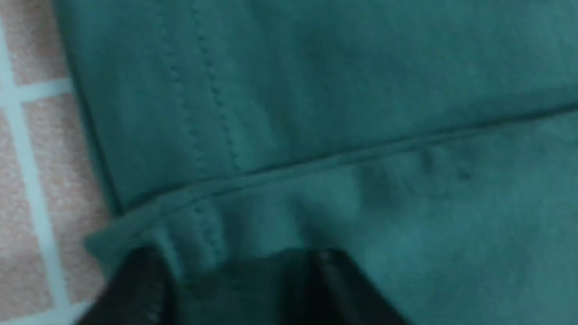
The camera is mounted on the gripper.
Where along the depth axis is the spot at pixel (239, 121), counting from the camera? (Unit: centimetres) Round it. Answer in a sentence. As far as I can tell, the spot at pixel (239, 121) is 11cm from the camera.
How far apart, point to point, are the spot at pixel (22, 71) and the stitched hem at (189, 69)? (Unit: centimetres) Round it. Answer in a sentence. Measured point to point, the spot at pixel (22, 71) and the stitched hem at (189, 69) are 3cm apart.
Compute the depth of the stitched hem at (189, 69) in camera coordinates. (Unit: centimetres) Round it. Answer in a sentence. In camera coordinates, the stitched hem at (189, 69) has a depth of 11cm.
Give the depth of the spot at pixel (514, 92) relative to the camera. (Unit: centimetres) Round it. Answer in a sentence. The z-distance from the camera to the spot at pixel (514, 92) is 12cm.
What's the depth of the spot at pixel (22, 71) in this frame? (Unit: centimetres) Round it. Answer in a sentence. In this image, the depth of the spot at pixel (22, 71) is roughly 12cm.
Is the spot at pixel (12, 95) nearer than 7cm to the camera or not? (Y/N) N
